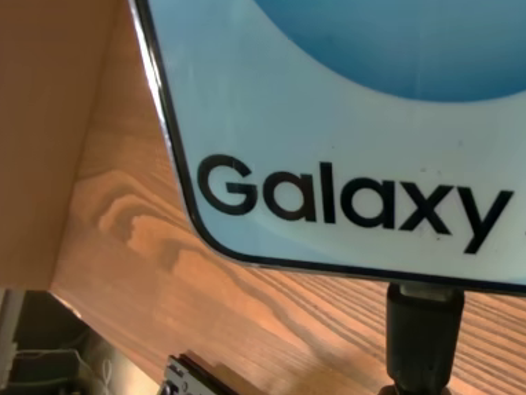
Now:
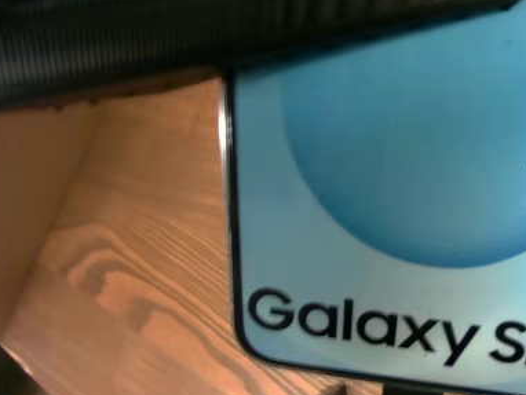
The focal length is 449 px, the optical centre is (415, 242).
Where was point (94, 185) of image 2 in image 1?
[108, 132]
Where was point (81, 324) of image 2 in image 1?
[118, 268]
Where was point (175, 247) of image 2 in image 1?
hidden
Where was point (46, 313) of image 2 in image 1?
[85, 260]
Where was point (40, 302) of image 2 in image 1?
[78, 251]
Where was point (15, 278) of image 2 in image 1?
[52, 230]
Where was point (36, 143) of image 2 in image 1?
[45, 94]
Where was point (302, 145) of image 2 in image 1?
moved
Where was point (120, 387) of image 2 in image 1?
[160, 324]
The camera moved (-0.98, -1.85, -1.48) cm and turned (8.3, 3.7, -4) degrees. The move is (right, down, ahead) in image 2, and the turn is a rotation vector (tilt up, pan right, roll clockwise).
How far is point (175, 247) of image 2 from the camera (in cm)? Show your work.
In image 1: hidden, so can't triangulate
Estimated depth: about 56.5 cm
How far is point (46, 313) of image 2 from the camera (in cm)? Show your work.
In image 1: (85, 260)
Lens distortion: too large to triangulate
Estimated depth: about 66.2 cm
